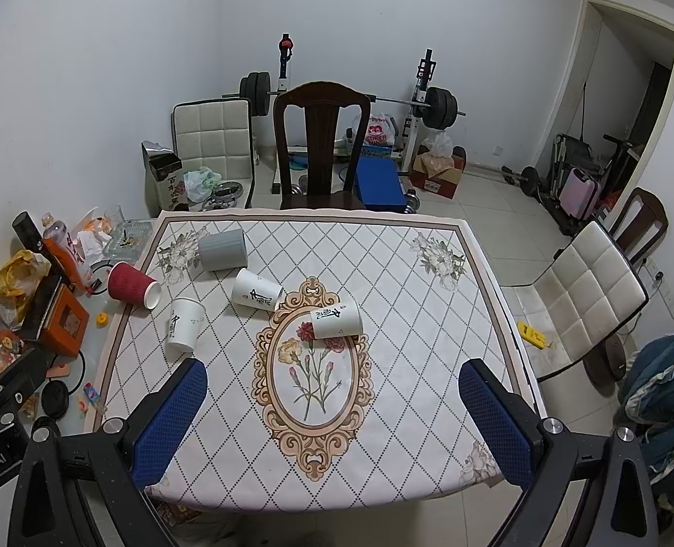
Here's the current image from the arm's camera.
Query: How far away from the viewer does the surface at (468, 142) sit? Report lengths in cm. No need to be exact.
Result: Around 246 centimetres.
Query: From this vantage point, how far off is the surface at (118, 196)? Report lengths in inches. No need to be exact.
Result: I'd estimate 34 inches.
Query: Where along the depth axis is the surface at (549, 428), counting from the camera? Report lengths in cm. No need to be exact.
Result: It's about 6 centimetres away.
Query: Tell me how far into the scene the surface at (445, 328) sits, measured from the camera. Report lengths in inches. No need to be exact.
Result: Roughly 24 inches.
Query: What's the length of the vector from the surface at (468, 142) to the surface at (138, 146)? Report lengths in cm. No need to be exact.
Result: They're about 265 centimetres apart.
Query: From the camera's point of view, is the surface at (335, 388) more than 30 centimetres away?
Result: Yes
